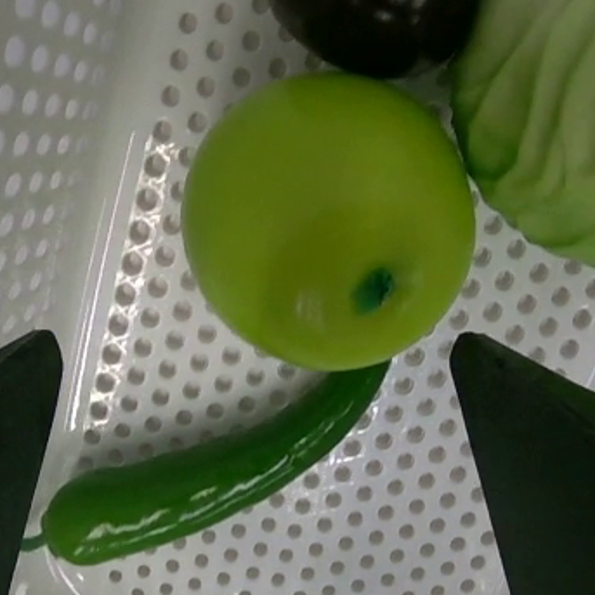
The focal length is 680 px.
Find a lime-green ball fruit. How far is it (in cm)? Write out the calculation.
Pixel: (330, 217)
Edges: (312, 75), (345, 368)
Span in the image = sqrt((345 - 312)^2 + (368 - 75)^2) = 295 px
Real span: about 7.5 cm
Distance = focal length * real span / span in the image = 680 * 7.5 / 295 = 17.3 cm
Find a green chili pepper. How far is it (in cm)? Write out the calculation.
Pixel: (115, 512)
Edges: (30, 547), (363, 412)
Span in the image = sqrt((363 - 30)^2 + (547 - 412)^2) = 359 px
Real span: about 13.4 cm
Distance = focal length * real span / span in the image = 680 * 13.4 / 359 = 25.4 cm
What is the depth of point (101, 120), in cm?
22.1
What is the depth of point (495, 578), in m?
0.269
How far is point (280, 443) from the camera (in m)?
0.232
